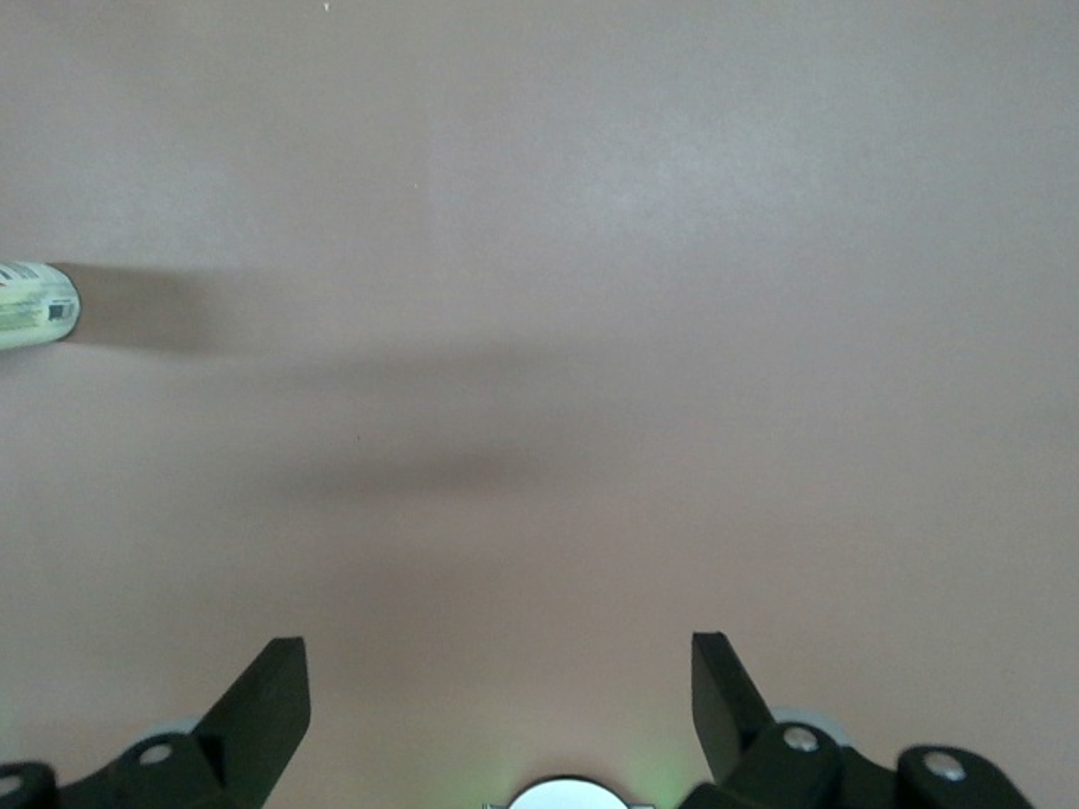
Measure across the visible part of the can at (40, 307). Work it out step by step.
Actual size ≈ 7.1 cm
Edge pixels: (40, 263), (40, 344)
Size in the image = 344 − 263 = 81 px
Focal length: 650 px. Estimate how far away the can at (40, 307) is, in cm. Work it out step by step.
Distance from the camera = focal length × actual size ÷ size in the image = 650 × 7.1 ÷ 81 = 57.0 cm
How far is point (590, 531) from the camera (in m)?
0.630
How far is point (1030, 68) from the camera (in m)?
0.517
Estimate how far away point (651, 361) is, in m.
0.588
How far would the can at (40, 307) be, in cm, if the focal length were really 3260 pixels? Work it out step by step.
Distance from the camera = focal length × actual size ÷ size in the image = 3260 × 7.1 ÷ 81 = 285.8 cm
